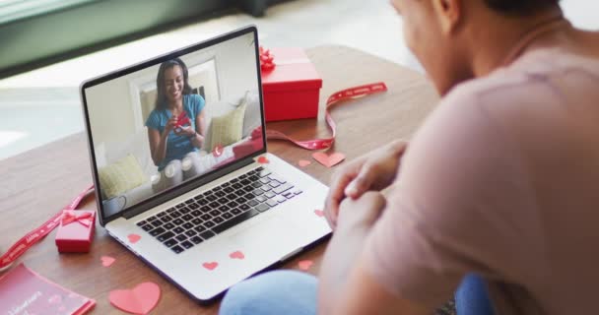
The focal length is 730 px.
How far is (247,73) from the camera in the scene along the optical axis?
136 cm

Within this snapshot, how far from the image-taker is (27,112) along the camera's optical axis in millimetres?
2801

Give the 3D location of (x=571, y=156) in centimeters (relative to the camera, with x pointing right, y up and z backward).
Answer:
(25, 0, -67)

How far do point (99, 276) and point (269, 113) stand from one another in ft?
1.83

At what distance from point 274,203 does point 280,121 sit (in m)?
0.33

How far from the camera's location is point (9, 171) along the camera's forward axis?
1.37 metres

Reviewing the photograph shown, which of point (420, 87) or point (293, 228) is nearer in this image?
point (293, 228)

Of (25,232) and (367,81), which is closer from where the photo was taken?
(25,232)

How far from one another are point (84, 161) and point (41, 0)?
1.87 m

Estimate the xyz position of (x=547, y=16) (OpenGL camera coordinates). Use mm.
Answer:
(259, 148, -766)

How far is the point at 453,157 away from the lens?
2.19ft

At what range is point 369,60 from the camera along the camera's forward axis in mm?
1812

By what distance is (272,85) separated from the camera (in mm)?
1518

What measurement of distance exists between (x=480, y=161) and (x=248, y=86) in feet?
2.51

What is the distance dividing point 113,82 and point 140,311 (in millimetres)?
370

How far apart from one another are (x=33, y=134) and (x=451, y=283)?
7.42ft

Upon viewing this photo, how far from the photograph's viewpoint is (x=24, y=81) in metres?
2.98

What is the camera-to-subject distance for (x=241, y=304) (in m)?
1.00

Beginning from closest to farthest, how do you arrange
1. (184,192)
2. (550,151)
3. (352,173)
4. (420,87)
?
(550,151)
(352,173)
(184,192)
(420,87)

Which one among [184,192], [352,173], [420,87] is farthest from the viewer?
[420,87]

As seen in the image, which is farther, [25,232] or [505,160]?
[25,232]

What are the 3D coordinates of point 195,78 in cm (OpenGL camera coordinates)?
(-18, 14, -126)

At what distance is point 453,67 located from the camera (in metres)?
0.81
